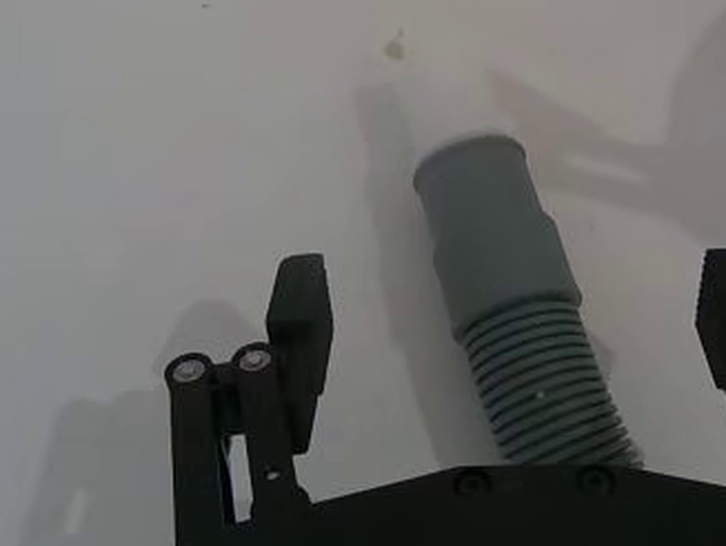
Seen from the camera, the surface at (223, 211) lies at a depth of 20.5 cm.
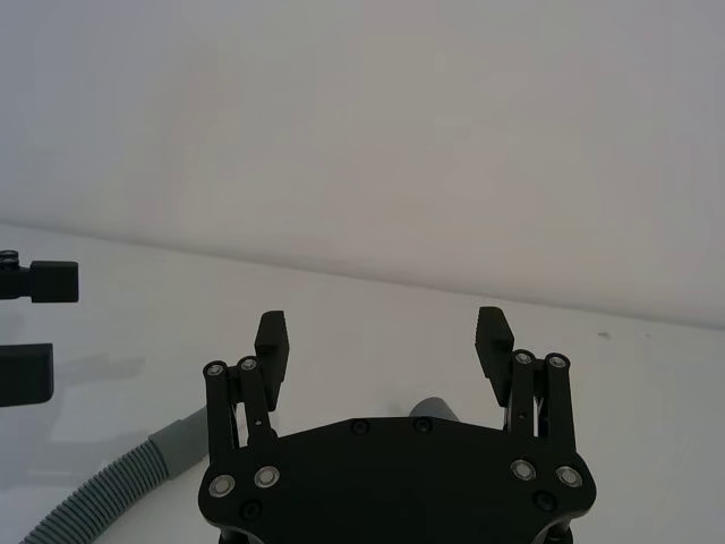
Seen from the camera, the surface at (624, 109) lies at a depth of 29.9 cm.
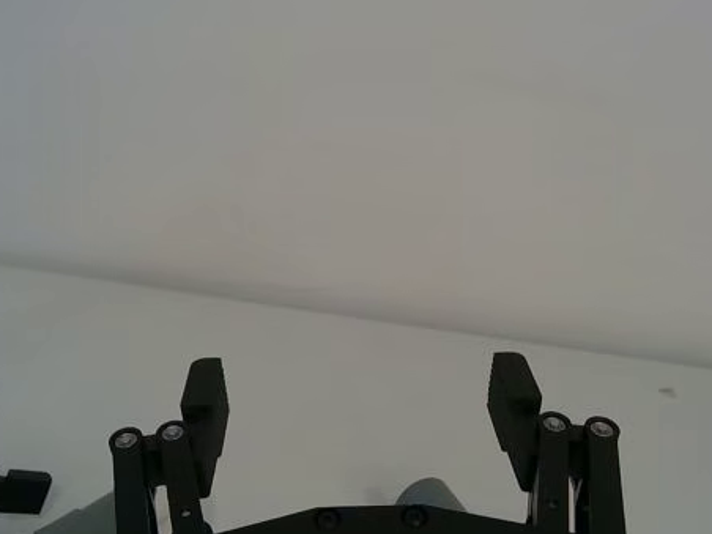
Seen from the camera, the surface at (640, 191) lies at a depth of 35.2 cm.
